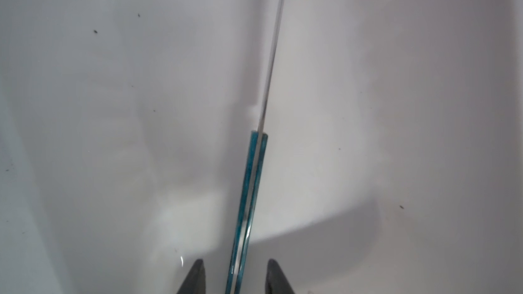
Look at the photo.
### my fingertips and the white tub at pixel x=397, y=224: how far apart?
11.6 centimetres in a straight line.

